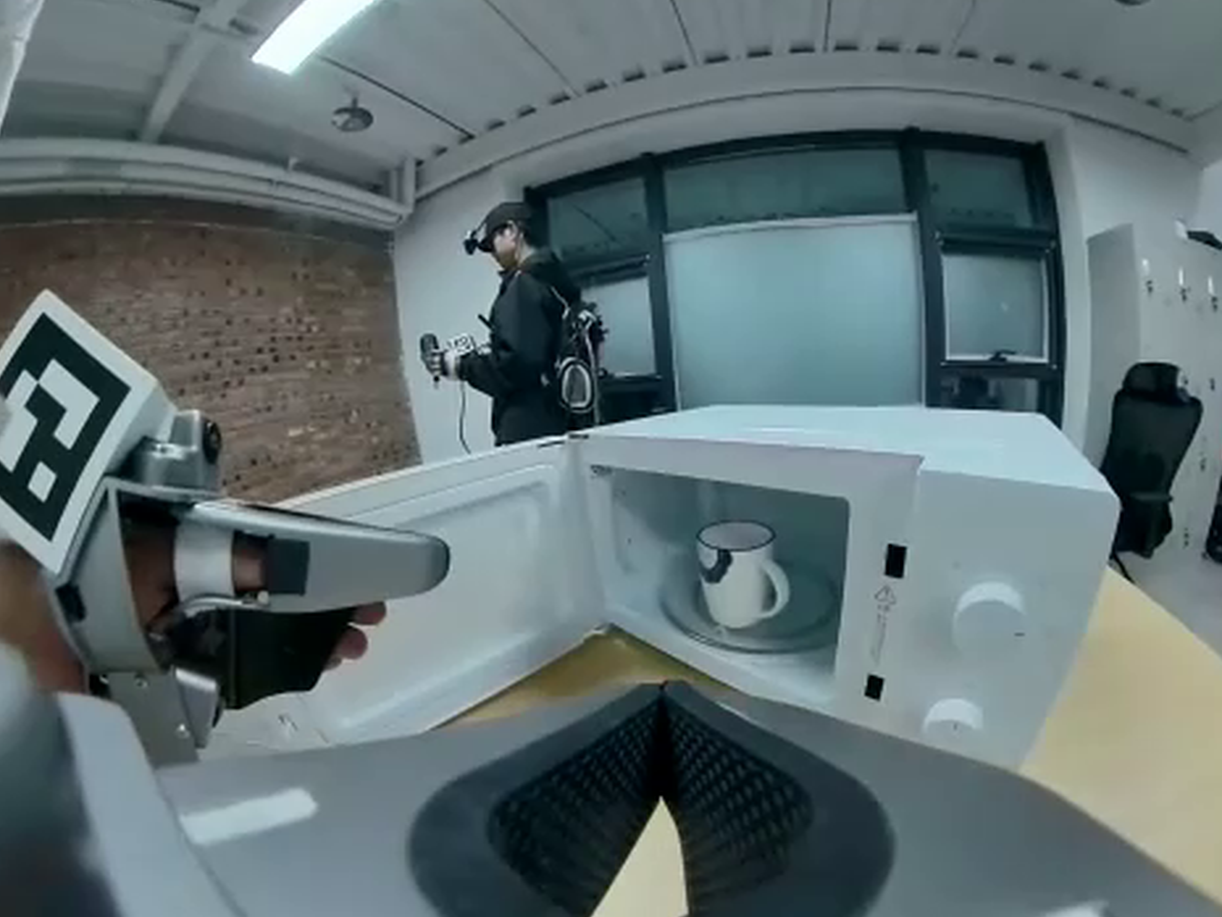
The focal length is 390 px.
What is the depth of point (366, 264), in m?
2.303
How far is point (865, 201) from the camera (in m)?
1.974
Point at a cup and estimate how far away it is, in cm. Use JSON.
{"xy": [739, 576], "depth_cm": 36.1}
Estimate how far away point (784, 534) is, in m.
0.572
